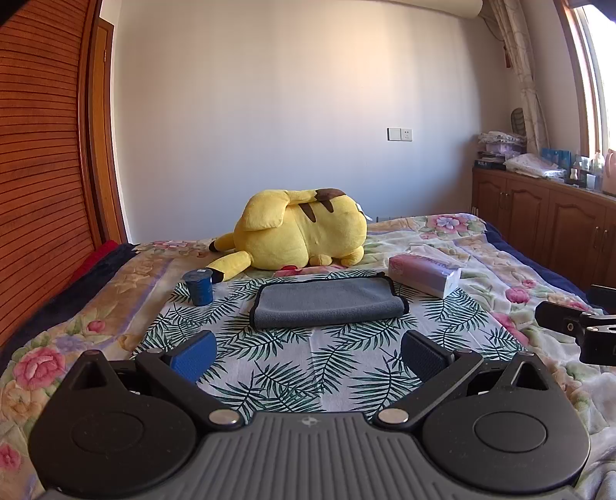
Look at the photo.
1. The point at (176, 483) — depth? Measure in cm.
3.7 centimetres
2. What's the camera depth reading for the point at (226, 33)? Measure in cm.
131.4 centimetres
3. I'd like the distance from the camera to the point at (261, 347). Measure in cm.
45.1 centimetres
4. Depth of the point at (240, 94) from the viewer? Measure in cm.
150.0 centimetres
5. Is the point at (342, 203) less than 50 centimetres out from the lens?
no
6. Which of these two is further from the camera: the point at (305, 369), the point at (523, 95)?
the point at (523, 95)
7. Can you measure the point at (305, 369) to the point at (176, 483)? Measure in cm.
38.2 centimetres
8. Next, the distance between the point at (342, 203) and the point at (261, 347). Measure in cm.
50.5 centimetres
